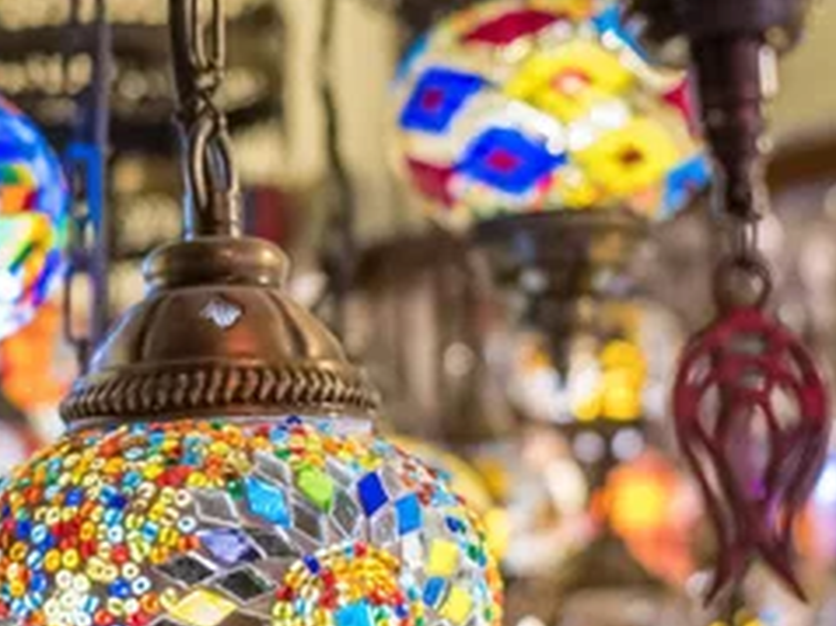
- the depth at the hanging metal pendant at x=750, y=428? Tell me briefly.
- Close to 852 mm.
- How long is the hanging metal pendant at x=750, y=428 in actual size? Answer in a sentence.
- I'd say 77 mm.
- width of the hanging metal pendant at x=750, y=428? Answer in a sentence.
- That'd be about 37 mm.
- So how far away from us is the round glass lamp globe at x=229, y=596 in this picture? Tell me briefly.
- Maybe 945 mm.
